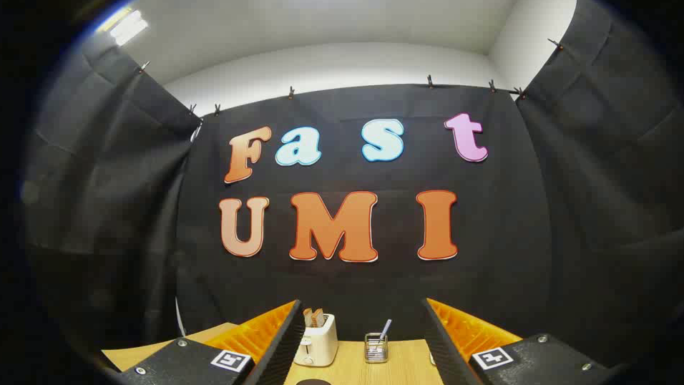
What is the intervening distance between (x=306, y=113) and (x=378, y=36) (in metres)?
1.631

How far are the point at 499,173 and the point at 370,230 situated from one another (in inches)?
24.48

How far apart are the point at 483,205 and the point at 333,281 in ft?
2.228

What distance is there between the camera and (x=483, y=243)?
75.3 centimetres

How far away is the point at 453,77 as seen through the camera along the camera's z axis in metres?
1.636

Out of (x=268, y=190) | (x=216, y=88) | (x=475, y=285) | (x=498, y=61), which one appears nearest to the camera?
(x=475, y=285)

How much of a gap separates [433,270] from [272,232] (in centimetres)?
66.4

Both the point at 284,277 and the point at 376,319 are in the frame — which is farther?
the point at 284,277

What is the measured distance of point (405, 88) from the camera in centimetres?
114.8

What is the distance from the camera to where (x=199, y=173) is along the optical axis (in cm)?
120.7

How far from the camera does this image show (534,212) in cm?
72.9

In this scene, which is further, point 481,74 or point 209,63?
point 209,63

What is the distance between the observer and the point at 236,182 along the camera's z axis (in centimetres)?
111.2

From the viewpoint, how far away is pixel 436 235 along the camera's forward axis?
804mm

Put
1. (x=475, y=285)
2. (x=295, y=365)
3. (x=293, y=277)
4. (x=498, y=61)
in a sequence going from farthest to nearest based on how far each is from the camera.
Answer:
(x=498, y=61) > (x=293, y=277) > (x=475, y=285) > (x=295, y=365)

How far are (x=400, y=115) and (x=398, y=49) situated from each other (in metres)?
1.468

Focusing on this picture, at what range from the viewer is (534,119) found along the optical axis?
2.846 feet

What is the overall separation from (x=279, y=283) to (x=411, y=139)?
907mm

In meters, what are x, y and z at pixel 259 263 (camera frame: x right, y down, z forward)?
(-0.361, 0.342, 0.922)

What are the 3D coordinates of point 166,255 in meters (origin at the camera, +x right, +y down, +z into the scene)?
(-0.973, 0.363, 0.969)

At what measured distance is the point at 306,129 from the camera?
1140 mm

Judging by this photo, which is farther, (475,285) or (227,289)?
(227,289)

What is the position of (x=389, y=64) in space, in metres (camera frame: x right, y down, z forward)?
(0.388, -1.310, 1.764)
